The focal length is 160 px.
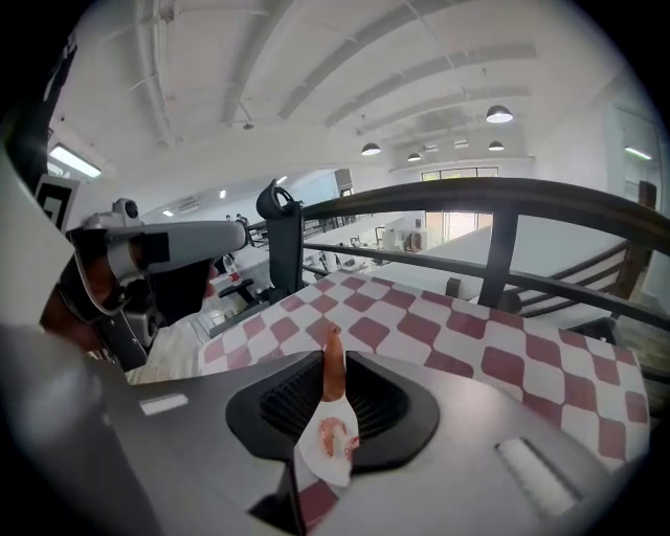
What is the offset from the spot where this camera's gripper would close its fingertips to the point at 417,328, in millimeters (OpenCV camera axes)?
(184, 67, 194)

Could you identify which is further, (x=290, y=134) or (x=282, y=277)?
(x=290, y=134)

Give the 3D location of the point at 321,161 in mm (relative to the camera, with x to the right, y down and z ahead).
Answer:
(-320, -3097, 3937)

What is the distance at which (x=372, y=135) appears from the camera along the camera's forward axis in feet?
13.77

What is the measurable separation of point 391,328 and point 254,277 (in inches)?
38.46

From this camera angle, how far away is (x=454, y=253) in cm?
143.7

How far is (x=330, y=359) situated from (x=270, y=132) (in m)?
4.79

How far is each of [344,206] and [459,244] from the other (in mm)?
1531

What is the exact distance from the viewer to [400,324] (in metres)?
0.32

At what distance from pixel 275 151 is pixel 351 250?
417.9cm

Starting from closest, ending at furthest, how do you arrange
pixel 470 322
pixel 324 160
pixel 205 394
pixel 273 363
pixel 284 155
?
pixel 205 394, pixel 273 363, pixel 470 322, pixel 284 155, pixel 324 160

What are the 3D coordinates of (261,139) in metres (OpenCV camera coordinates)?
(-1.751, -3.204, 2.991)

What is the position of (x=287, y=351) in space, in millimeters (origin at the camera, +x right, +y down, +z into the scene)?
(-102, 178, 324)

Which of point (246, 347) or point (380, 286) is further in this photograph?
point (380, 286)

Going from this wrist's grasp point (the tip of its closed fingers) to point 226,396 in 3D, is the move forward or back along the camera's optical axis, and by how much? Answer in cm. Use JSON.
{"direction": "back", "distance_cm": 6.1}

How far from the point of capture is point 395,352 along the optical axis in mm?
266

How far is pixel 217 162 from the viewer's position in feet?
9.02

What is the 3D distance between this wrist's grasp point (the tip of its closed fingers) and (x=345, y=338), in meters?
0.24

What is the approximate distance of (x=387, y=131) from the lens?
13.224 feet

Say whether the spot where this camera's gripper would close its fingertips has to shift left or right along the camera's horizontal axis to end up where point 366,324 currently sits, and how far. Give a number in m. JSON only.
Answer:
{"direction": "right", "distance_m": 0.085}

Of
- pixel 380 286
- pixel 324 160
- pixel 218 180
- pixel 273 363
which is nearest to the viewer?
pixel 273 363

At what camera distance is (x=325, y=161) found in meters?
3.98

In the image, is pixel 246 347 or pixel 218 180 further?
pixel 218 180

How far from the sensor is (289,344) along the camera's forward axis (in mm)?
340

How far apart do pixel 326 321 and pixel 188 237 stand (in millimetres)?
351

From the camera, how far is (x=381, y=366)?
0.247 feet

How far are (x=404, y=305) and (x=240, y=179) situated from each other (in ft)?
14.30
